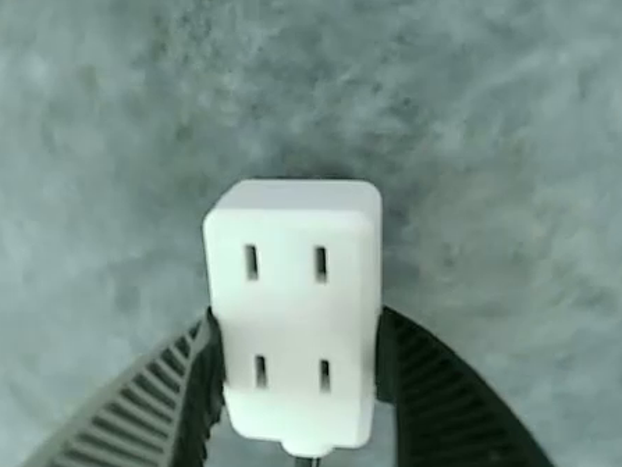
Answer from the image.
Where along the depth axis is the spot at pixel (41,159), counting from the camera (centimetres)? 12.4
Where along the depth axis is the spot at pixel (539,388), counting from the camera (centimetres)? 14.4
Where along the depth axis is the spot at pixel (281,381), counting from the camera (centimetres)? 11.6
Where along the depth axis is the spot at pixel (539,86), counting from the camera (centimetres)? 12.2
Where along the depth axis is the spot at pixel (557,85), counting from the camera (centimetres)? 12.2
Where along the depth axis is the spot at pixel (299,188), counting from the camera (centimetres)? 11.3
